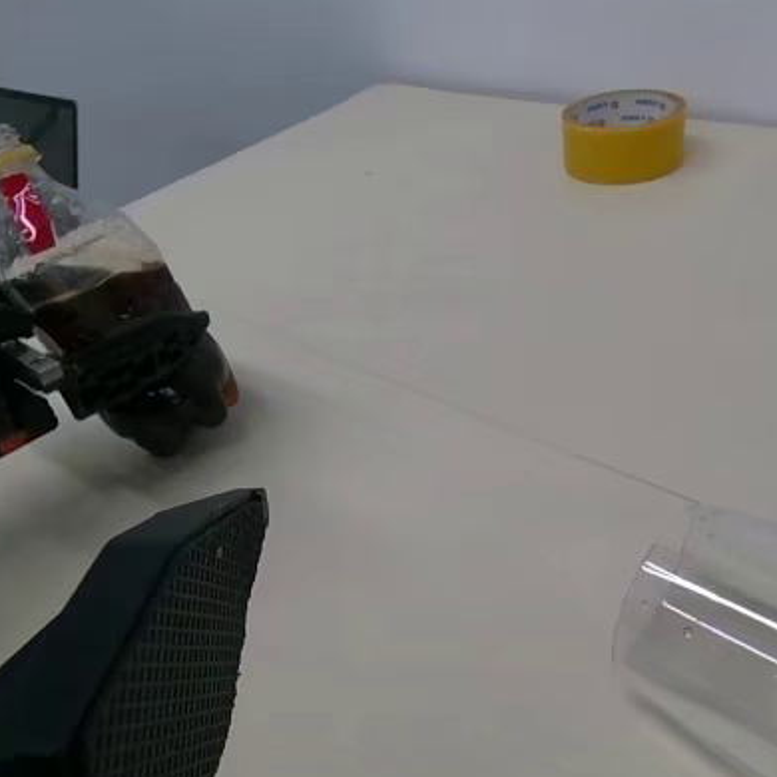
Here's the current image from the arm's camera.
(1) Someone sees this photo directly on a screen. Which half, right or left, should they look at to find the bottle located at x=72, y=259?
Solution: left
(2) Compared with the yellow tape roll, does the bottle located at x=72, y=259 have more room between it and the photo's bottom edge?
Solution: no
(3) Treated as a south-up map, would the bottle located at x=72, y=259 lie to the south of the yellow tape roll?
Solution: no
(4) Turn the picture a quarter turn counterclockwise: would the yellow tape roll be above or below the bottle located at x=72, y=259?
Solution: above
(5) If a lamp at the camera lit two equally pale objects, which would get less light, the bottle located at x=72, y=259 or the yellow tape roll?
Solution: the yellow tape roll
